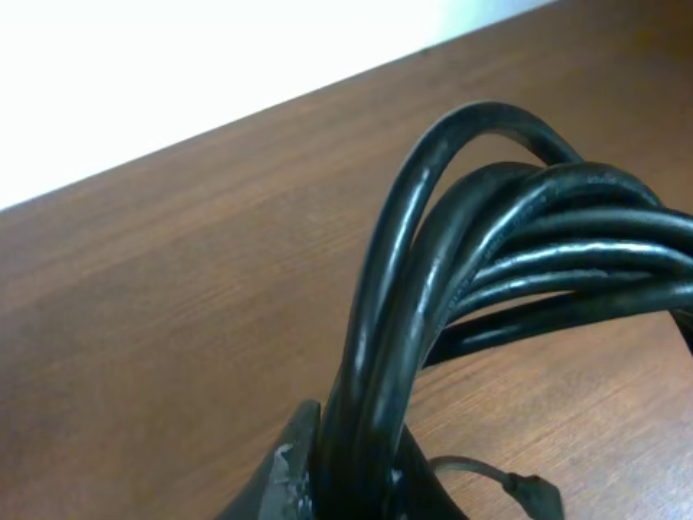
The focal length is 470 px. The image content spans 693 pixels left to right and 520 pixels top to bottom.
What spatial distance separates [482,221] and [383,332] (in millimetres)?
26

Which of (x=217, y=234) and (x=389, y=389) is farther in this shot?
(x=217, y=234)

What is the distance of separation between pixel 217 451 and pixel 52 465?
133 millimetres

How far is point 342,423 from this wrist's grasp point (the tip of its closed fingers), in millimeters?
23

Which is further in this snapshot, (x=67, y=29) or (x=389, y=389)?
(x=67, y=29)

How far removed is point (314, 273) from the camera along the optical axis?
463 mm

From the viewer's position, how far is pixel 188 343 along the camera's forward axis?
0.43m

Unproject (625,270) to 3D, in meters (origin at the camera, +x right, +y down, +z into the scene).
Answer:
(0.053, 0.002, 0.088)

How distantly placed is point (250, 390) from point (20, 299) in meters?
0.26

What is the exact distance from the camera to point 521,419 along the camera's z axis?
369mm

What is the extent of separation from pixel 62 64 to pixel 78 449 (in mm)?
363

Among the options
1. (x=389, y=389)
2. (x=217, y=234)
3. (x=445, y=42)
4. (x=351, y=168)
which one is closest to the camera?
(x=389, y=389)

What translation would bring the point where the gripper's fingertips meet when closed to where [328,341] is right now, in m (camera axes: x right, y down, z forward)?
(-0.017, 0.039, 0.324)

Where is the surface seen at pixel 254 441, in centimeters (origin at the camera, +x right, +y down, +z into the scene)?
(-7.3, 14.5, 37.5)

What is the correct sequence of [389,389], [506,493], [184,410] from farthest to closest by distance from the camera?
[184,410], [506,493], [389,389]

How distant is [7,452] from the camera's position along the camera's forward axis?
384 mm

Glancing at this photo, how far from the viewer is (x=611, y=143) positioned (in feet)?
1.76

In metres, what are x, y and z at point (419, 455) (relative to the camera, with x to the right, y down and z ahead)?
(0.011, 0.030, 0.071)

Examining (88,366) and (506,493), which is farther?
(88,366)

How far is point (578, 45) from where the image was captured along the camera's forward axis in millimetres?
653

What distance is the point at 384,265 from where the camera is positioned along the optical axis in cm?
7.5

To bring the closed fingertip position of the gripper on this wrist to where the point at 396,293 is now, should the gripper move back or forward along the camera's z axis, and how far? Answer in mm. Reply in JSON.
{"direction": "back", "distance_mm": 22}

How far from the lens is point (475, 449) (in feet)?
1.18

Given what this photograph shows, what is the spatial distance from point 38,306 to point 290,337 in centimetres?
25.7

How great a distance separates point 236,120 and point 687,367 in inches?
21.72

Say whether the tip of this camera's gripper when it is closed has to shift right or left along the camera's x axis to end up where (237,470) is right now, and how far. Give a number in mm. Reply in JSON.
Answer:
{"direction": "left", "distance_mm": 85}

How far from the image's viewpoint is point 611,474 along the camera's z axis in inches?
13.48
